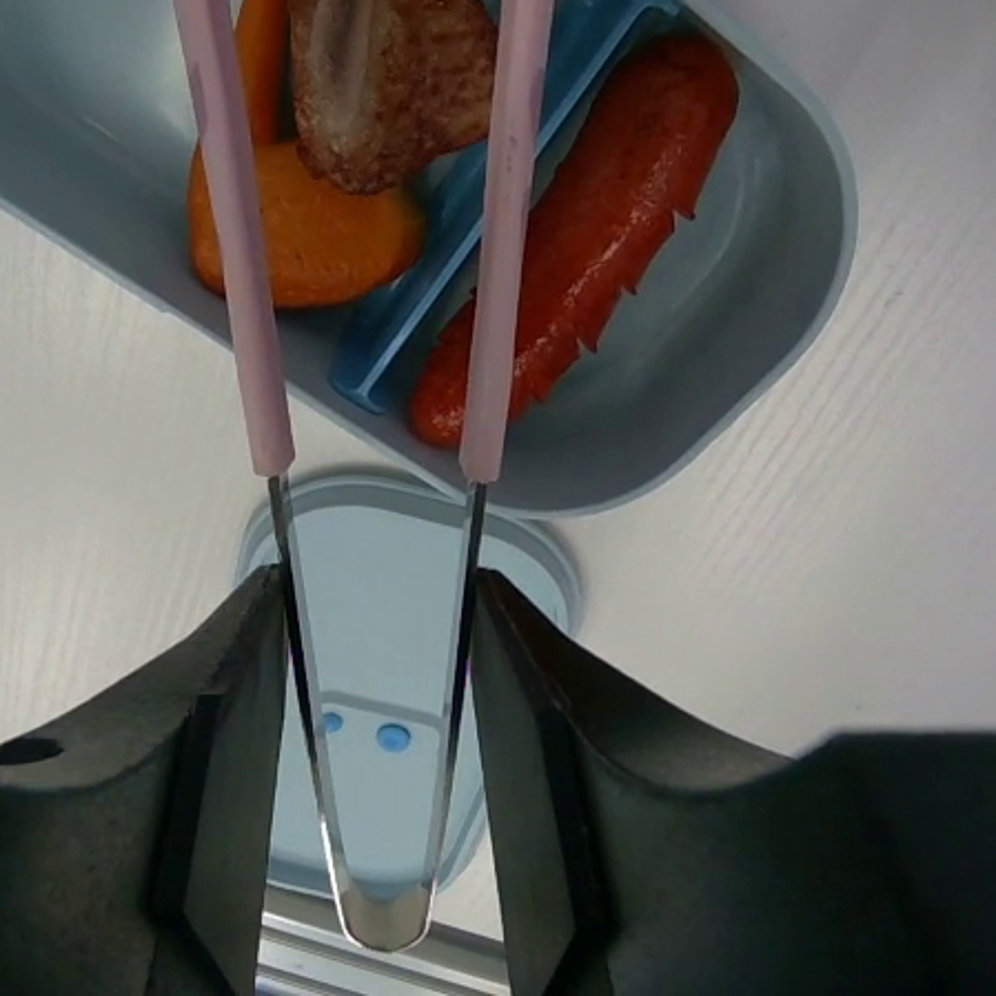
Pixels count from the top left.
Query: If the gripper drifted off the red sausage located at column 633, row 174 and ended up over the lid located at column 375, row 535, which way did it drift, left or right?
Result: Left.
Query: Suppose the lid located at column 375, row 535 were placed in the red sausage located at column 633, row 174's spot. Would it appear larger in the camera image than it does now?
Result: Yes.
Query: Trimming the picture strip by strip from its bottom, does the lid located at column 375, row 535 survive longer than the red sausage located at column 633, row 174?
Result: No.
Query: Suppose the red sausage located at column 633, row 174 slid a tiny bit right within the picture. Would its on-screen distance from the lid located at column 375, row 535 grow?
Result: Yes.
